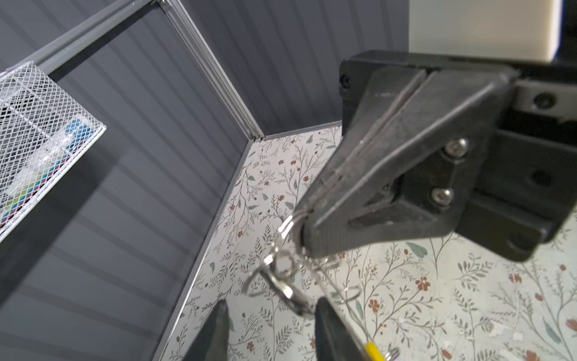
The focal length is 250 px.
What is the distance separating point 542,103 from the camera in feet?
0.308

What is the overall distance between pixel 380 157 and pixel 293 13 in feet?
1.911

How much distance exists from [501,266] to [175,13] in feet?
2.591

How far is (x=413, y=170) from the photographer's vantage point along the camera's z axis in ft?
0.357

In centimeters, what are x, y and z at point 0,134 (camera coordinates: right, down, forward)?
(-36.4, -5.4, 28.1)

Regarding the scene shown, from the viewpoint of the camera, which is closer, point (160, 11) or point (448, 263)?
point (448, 263)

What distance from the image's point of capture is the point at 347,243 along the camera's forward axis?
0.091 metres

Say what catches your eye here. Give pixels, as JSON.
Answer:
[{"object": "keyring", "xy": [287, 228]}]

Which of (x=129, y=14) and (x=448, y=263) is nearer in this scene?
(x=448, y=263)

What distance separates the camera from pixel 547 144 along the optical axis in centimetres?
9.1

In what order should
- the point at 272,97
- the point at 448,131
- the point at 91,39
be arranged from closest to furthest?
the point at 448,131 < the point at 91,39 < the point at 272,97

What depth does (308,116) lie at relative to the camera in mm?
765

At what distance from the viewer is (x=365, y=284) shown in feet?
1.349

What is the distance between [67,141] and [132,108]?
20.9 centimetres

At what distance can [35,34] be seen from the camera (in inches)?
14.19

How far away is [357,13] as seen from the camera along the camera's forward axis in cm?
52.0

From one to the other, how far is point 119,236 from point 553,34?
0.585m

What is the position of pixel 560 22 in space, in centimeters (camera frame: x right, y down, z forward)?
(9.2, -5.0, 8.9)
